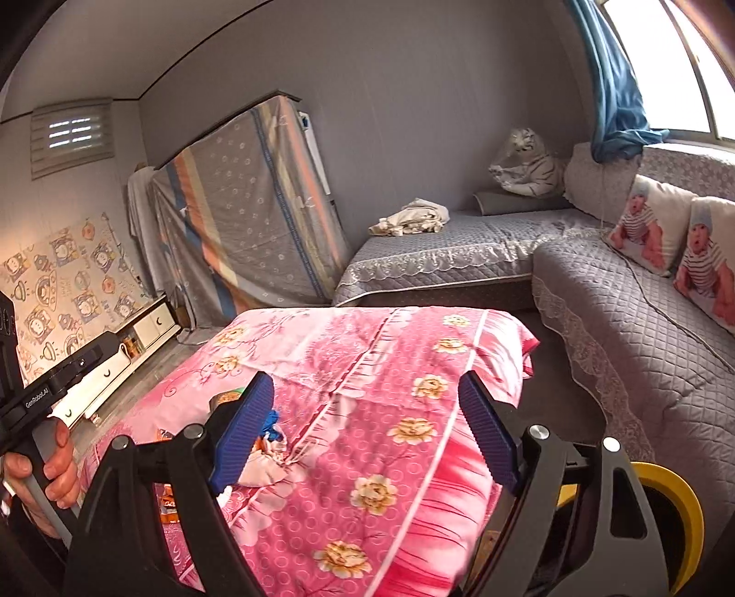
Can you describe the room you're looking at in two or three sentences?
I'm in a grey-walled room with a table or similar surface in the middle, covered by a pink floral cloth with a few small items on it. Grey quilted seating with lacy edges runs along the back and right side, below a bright window with a blue curtain. On the left there is a low white unit with drawers, and a large striped cloth hangs over something tall.
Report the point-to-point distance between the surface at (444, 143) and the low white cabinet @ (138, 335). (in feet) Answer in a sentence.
The vector from the surface at (444, 143) to the low white cabinet @ (138, 335) has a length of 10.3 feet.
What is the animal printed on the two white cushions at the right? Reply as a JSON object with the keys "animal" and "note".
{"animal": null, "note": "The cushions don't show an animal; each is printed with a baby in a striped top and a hat."}
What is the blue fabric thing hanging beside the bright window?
It is a curtain.
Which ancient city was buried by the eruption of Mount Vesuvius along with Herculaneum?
Pompeii
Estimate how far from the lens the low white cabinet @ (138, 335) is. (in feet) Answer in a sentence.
The low white cabinet @ (138, 335) sits 6.5 feet from the camera.
